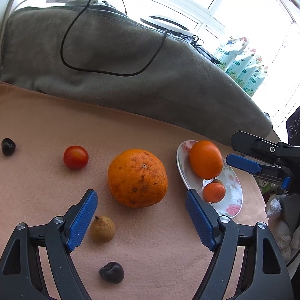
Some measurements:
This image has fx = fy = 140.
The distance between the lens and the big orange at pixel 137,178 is 146 mm.
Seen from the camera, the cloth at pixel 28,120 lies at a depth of 171 mm.
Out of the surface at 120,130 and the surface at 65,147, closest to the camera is the surface at 65,147.
